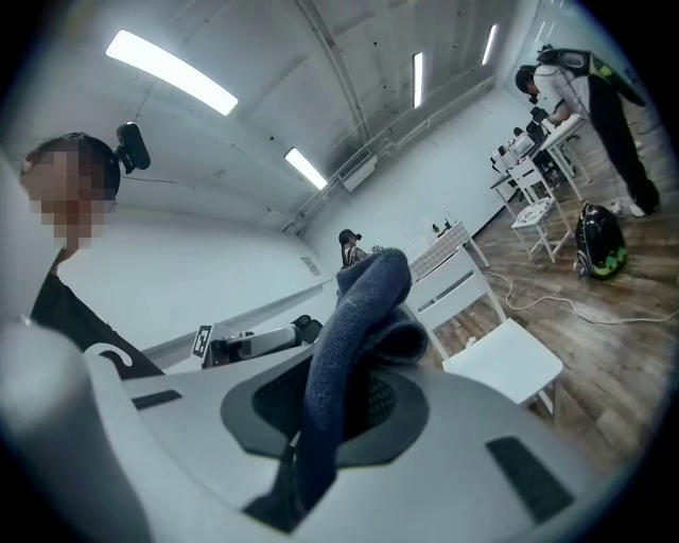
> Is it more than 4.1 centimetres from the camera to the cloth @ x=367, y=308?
yes
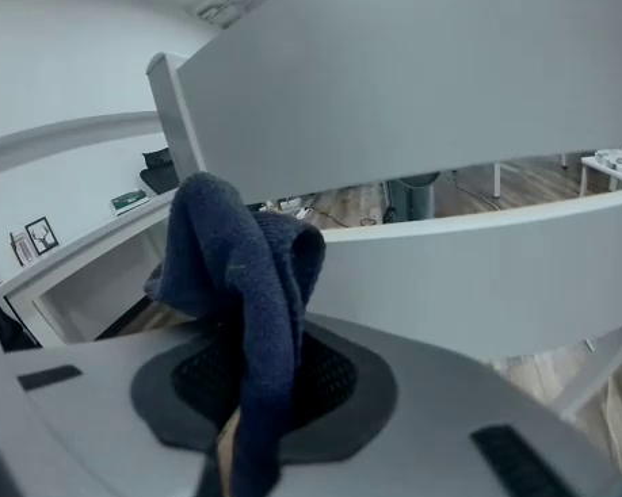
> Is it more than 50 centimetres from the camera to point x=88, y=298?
yes
